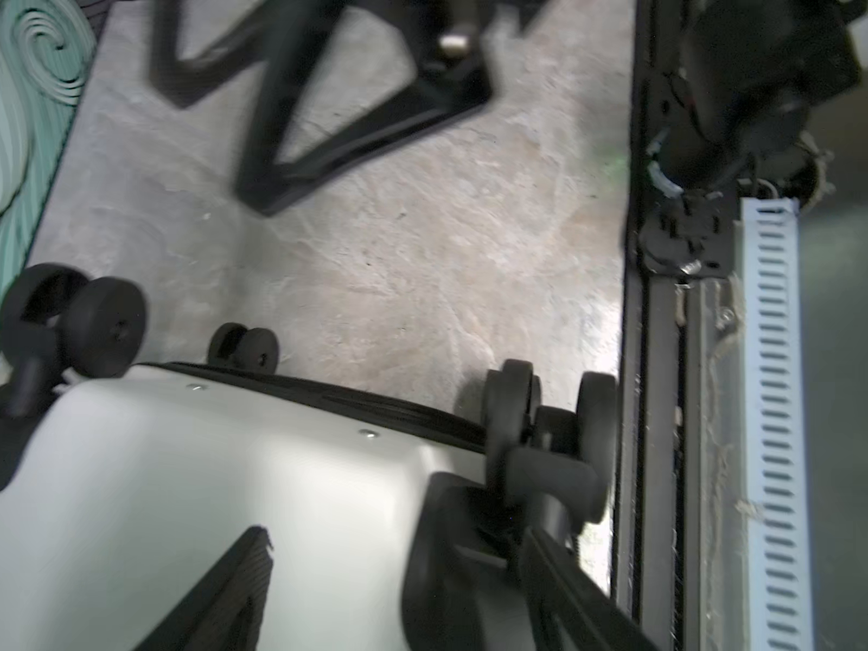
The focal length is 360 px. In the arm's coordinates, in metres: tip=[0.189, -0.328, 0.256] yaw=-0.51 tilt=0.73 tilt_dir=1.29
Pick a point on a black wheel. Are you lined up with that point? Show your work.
Black wheel: pixel (103, 321)
Where the gripper would land if it went straight down: (422, 496)
Offset right in the image ~ -0.177 m
Offset up in the image ~ 0.079 m
Image right, in the arm's axes = (cos(yaw), sin(yaw)) = (cos(-0.51), sin(-0.51)) = (0.873, -0.488)
Image up, in the arm's axes = (-sin(yaw), cos(yaw)) = (0.488, 0.873)
Move = offset right * image right + offset up * image up = -0.177 * (0.873, -0.488) + 0.079 * (0.488, 0.873) = (-0.116, 0.155) m
Target = tip + move = (0.189, -0.328) + (-0.116, 0.155) = (0.073, -0.173) m
Length of the move = sqrt((-0.116)**2 + 0.155**2) = 0.194 m
Lined up (within 0.02 m)? 0.194 >= 0.02, so no
